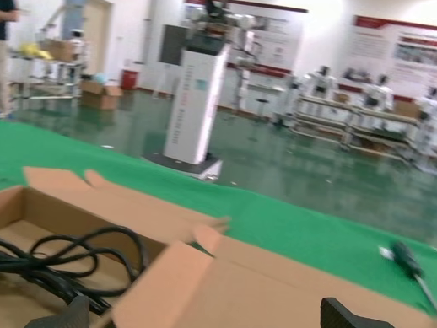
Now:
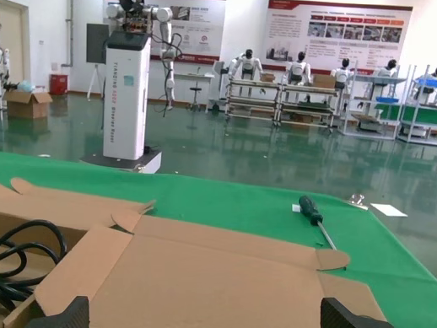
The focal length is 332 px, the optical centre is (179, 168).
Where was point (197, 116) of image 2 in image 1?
[260, 129]
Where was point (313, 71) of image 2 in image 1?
[394, 97]
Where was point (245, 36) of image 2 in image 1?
[323, 52]
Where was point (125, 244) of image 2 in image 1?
[205, 267]
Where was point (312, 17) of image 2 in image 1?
[402, 39]
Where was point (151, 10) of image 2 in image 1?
[233, 16]
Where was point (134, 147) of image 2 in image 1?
[196, 152]
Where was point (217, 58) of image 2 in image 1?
[289, 72]
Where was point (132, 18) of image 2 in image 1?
[212, 22]
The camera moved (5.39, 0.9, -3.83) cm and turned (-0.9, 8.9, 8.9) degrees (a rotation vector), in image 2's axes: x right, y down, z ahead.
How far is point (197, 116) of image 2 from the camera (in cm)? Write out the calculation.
Match in image 1: (260, 129)
Lens distortion: small
Without the rotation = (260, 129) rotated by (0.9, -8.9, -8.9) degrees = (200, 117)
Disparity in x = 200 - 197 = 3 px, too small to triangulate
Estimated depth ≈ 629.3 cm
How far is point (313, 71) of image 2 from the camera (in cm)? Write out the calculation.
Match in image 1: (394, 97)
Lens distortion: small
Without the rotation = (394, 97) rotated by (0.9, -8.9, -8.9) degrees = (315, 71)
Disparity in x = 315 - 313 = 2 px, too small to triangulate
Estimated depth ≈ 641.7 cm
